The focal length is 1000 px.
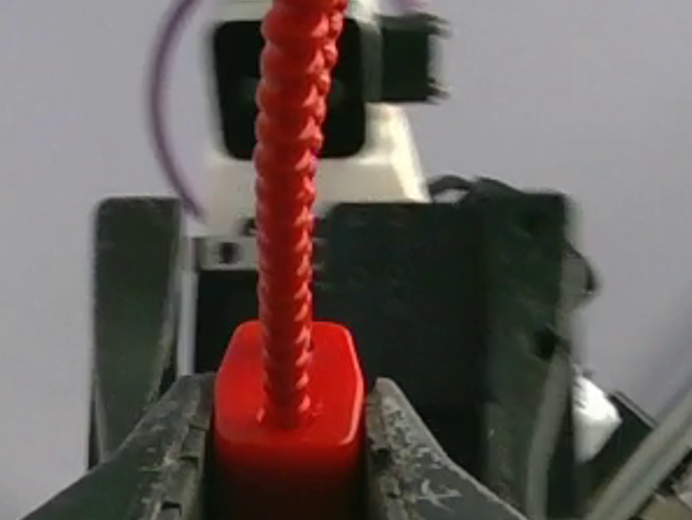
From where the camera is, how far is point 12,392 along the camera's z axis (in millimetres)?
825

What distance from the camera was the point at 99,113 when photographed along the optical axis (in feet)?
2.54

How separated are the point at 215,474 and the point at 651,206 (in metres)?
0.75

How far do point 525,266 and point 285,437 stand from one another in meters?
0.12

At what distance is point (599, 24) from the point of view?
0.78 metres

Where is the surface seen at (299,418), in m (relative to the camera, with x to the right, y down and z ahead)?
(-0.006, 0.018, 0.116)

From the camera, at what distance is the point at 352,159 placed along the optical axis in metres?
0.27

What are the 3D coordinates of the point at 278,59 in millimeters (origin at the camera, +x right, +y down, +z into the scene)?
(-6, -18, 89)

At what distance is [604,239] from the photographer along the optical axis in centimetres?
82.1

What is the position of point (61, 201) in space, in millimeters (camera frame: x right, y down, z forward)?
(-227, -46, 789)

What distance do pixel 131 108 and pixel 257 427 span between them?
69.0 cm

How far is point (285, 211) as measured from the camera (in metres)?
0.10

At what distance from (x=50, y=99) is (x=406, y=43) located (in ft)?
1.88

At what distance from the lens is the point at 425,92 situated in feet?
0.86

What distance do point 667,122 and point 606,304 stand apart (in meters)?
0.15

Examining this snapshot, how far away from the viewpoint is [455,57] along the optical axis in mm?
777

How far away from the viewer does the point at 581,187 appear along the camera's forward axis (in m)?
0.81
